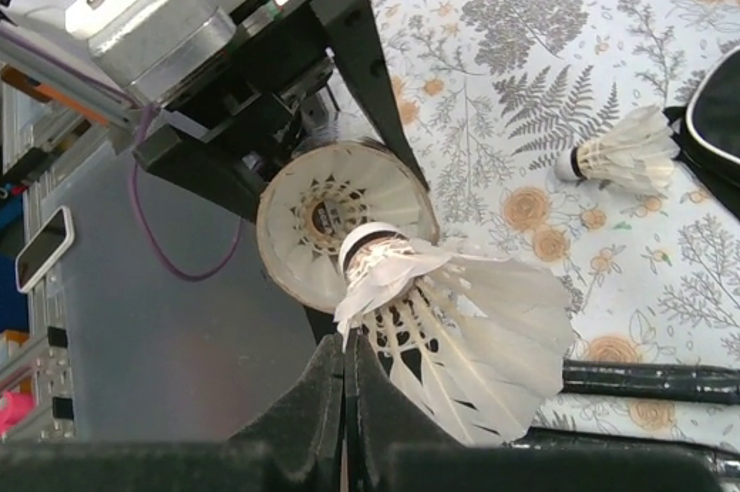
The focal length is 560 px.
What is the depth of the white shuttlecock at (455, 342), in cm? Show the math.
Physical size: about 7.0 cm
Opposite edges: (336, 309), (561, 372)
Size in the image = sqrt((561 - 336)^2 + (372 - 309)^2) = 234 px
Distance = focal length * physical size / size in the image = 560 * 7.0 / 234 = 16.8 cm
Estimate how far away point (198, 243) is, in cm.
69.7
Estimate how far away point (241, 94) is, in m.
0.268
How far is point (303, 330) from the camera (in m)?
0.572
